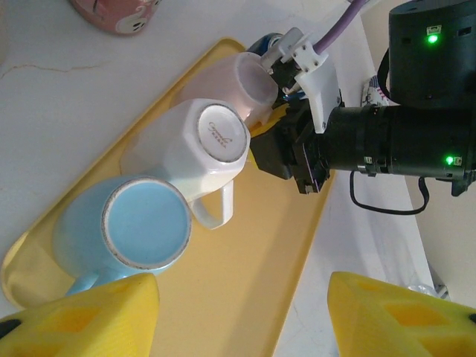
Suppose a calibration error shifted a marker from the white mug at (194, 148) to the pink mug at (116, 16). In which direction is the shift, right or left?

left

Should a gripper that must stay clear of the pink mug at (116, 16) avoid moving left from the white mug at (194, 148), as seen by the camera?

yes

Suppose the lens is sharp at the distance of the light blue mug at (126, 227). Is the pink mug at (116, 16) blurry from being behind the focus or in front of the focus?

behind the focus

